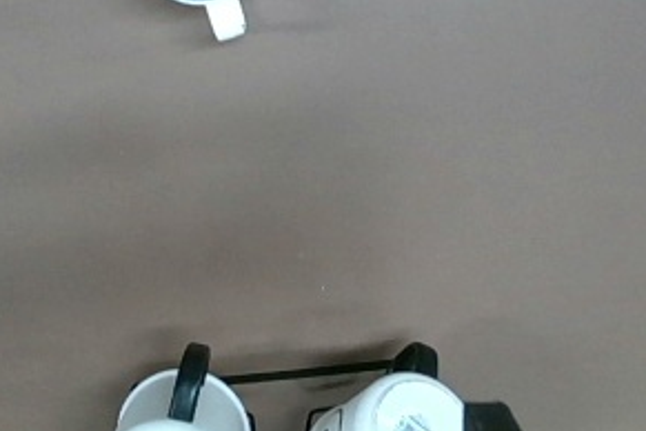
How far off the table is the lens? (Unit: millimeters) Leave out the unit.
630
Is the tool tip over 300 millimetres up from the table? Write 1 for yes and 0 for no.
1.
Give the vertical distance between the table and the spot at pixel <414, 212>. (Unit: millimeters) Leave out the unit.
0
